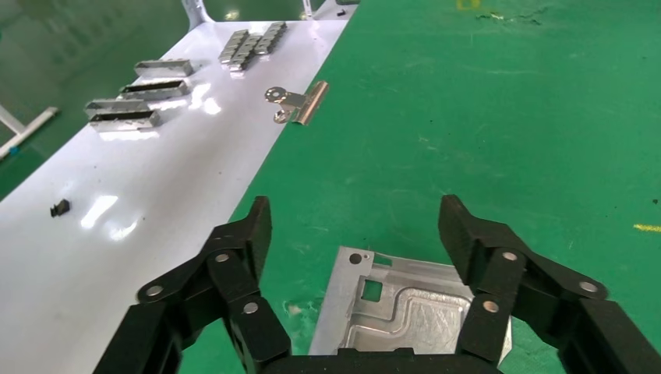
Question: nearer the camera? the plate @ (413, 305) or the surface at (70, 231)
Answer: plate @ (413, 305)

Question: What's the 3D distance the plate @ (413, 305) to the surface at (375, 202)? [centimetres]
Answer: 9.0

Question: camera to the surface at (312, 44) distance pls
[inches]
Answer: 28.2

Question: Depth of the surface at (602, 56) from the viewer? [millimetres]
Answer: 363

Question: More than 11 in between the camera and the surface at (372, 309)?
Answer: No.

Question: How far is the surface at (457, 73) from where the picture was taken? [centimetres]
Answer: 38.0

